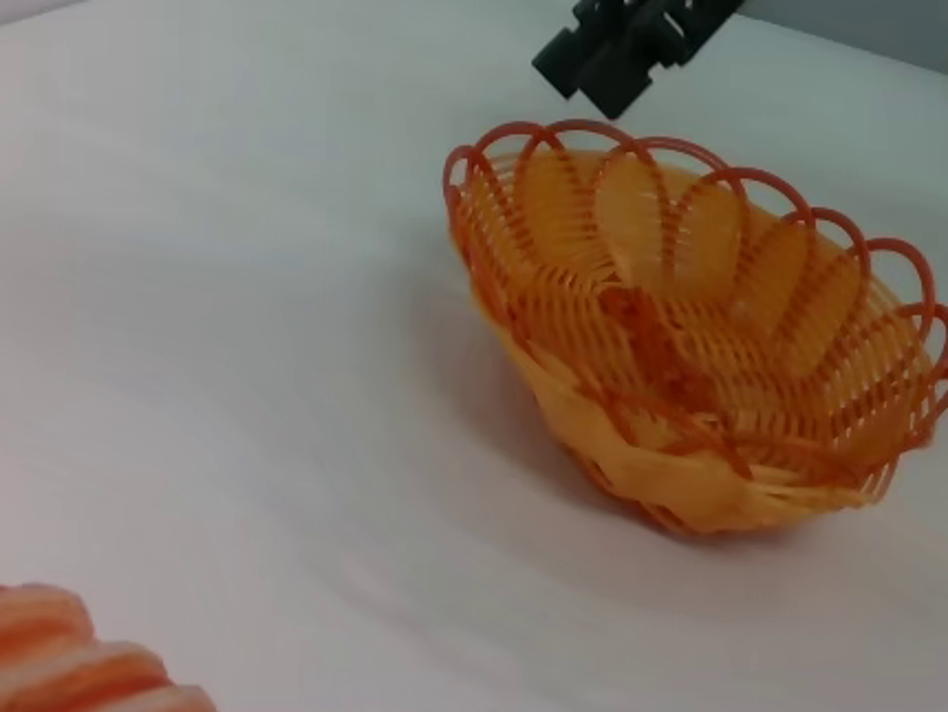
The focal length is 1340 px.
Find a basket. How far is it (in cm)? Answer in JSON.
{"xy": [697, 342], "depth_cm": 39.2}
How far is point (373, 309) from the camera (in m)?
0.401
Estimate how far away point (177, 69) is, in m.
0.538
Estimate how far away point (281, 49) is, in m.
0.583
